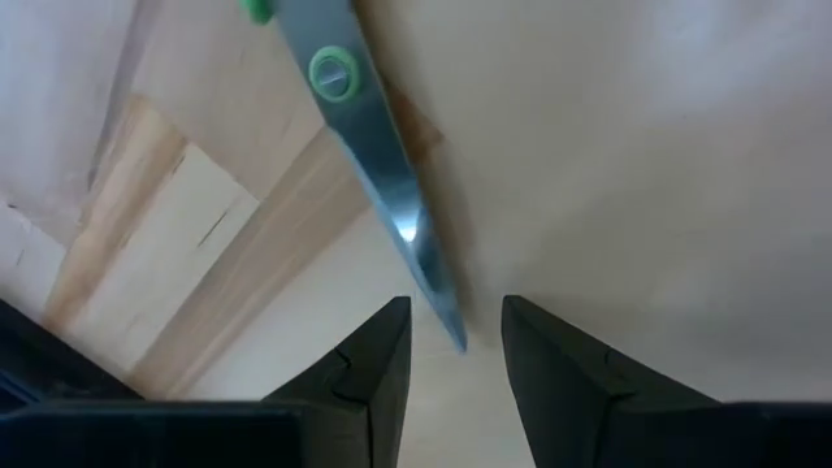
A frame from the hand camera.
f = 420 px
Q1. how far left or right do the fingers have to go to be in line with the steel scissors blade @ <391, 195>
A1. 0.6 in left

